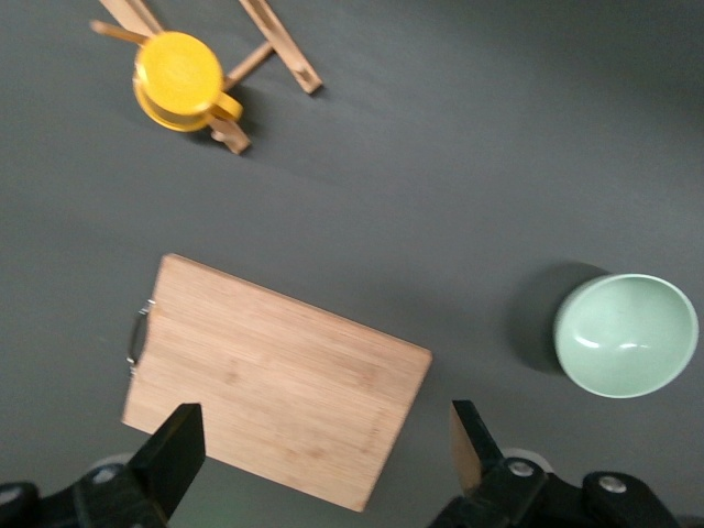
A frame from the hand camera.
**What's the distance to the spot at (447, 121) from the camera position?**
approx. 44.7cm

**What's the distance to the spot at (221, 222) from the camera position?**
approx. 49.0cm

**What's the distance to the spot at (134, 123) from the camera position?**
approx. 47.3cm

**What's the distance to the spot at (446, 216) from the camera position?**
approx. 46.9cm

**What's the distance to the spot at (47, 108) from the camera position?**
approx. 47.6cm

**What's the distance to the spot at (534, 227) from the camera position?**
approx. 46.4cm

